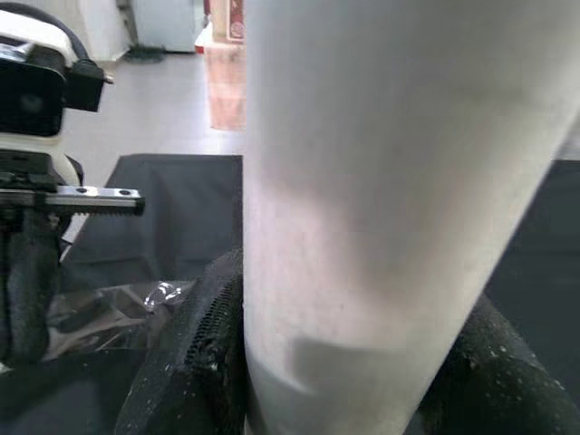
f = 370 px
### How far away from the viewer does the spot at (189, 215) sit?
About 0.348m.

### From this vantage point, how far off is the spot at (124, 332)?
About 0.239m.

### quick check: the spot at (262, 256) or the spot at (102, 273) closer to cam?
The spot at (262, 256).

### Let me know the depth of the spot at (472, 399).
About 0.059m.

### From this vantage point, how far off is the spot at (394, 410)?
About 0.062m.

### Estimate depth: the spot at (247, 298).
About 0.061m.

